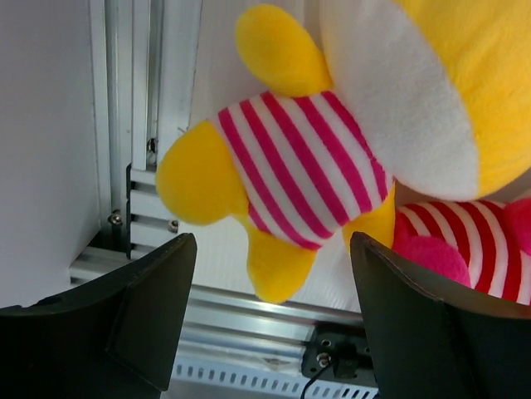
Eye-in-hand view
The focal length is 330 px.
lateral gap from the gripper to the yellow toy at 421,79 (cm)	4.9 to the right
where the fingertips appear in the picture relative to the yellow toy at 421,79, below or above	below
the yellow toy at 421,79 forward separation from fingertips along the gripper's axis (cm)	1.8
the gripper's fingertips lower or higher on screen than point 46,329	higher
